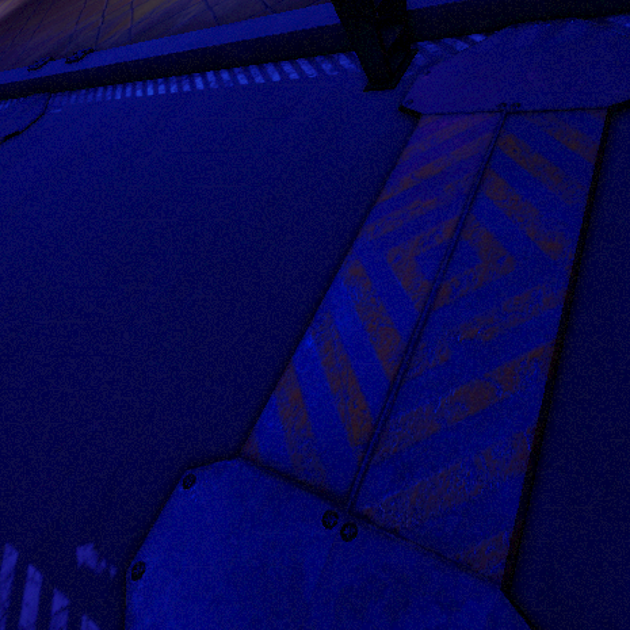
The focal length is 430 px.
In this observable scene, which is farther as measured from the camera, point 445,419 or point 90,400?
point 90,400

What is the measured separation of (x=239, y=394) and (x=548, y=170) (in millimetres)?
1353

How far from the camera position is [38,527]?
1.52m

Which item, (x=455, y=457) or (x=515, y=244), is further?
(x=515, y=244)

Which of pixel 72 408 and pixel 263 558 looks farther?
pixel 72 408

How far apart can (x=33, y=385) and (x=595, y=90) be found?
8.63ft

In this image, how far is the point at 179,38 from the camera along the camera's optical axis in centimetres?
374

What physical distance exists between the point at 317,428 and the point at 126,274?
139 centimetres

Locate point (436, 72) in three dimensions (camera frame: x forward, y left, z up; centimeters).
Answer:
(213, -63, 125)

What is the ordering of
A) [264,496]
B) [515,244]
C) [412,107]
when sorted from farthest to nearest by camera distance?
[412,107]
[515,244]
[264,496]

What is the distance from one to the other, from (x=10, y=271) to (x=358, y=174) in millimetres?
2125

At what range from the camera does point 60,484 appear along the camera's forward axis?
1.58 m

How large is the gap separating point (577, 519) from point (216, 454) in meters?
1.00

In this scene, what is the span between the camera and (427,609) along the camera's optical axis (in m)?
0.94

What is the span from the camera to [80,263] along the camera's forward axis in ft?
7.91

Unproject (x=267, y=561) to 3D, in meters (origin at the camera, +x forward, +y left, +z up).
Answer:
(1.13, 0.11, -0.61)

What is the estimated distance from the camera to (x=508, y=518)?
0.97m

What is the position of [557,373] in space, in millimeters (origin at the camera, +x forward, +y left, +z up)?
(1120, -651, -154)

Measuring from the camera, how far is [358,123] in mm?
2184

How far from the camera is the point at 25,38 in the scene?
6895 mm

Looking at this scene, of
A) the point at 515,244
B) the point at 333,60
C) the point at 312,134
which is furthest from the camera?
the point at 333,60

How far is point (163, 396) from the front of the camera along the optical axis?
5.35 ft

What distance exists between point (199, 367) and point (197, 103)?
2316 mm
